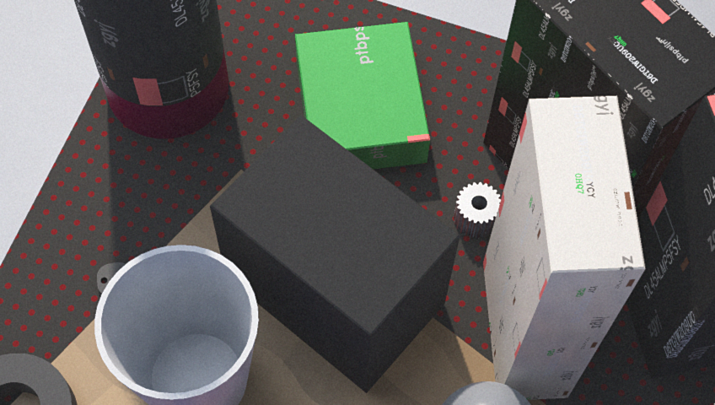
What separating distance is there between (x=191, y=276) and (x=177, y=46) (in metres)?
0.127

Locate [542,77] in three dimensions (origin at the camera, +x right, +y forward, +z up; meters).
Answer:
(0.096, 0.635, 0.065)

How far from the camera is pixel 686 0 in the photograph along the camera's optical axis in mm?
1689

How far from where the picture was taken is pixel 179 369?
0.680 meters

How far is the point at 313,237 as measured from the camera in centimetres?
61.2

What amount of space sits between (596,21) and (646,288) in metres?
0.158

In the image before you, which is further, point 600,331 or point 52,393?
point 52,393

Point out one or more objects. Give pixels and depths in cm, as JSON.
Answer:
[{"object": "box", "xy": [365, 92], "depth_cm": 72.7}]

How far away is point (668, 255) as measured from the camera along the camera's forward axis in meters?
0.621

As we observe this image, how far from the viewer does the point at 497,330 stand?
665 mm

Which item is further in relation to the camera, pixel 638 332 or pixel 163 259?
pixel 638 332

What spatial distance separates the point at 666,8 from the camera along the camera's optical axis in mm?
597

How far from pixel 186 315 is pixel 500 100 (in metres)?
0.213

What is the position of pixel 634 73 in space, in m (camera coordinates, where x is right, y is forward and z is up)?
(0.132, 0.581, 0.061)

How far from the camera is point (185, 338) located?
688 mm

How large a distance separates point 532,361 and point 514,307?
0.032 meters

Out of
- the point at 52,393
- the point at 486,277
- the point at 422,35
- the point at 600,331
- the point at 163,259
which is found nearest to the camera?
the point at 600,331

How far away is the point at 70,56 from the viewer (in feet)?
5.366
